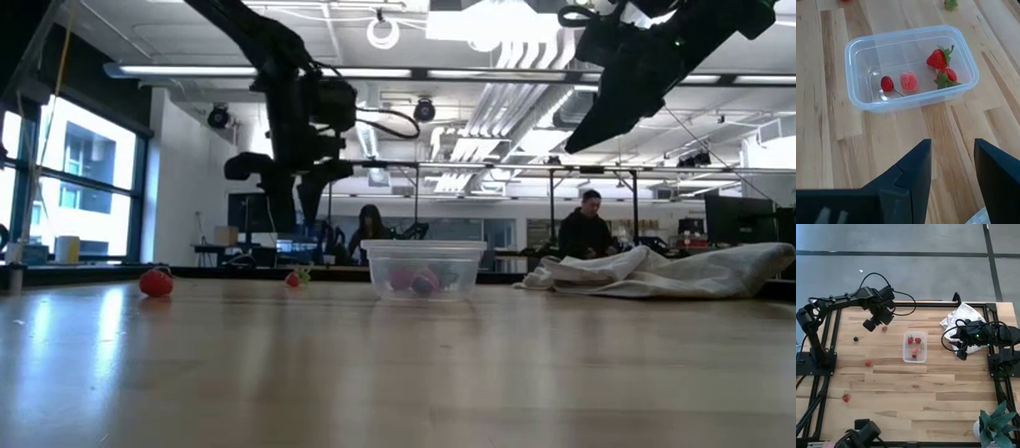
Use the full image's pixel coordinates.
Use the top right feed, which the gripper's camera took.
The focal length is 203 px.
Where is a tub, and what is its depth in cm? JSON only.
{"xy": [912, 67], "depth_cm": 33.9}
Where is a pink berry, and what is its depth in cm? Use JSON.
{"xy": [909, 81], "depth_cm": 31.0}
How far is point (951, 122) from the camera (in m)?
0.298
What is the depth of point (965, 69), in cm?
31.5
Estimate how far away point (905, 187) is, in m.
0.059
